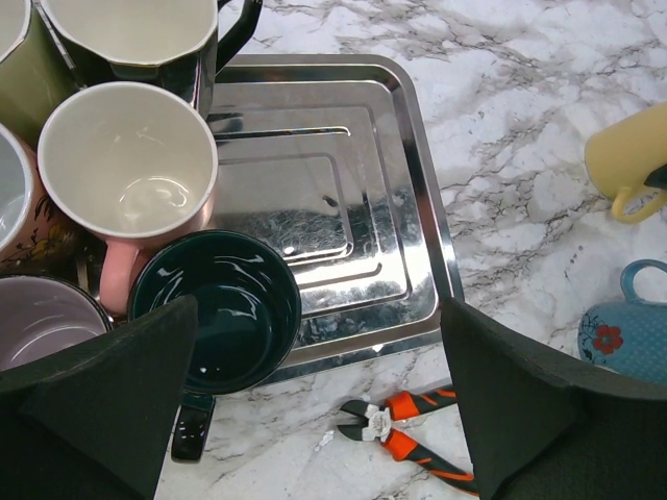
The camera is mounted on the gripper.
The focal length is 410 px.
Query: If I'm looking through this camera, how far away is the surface at (215, 328)?
Result: 29.1 cm
Query: If I'm looking through this camera, how far away is the surface at (347, 23)?
Result: 37.8 cm
Query: If I'm looking through this camera, how far away is the surface at (503, 315)?
Result: 36.7 cm
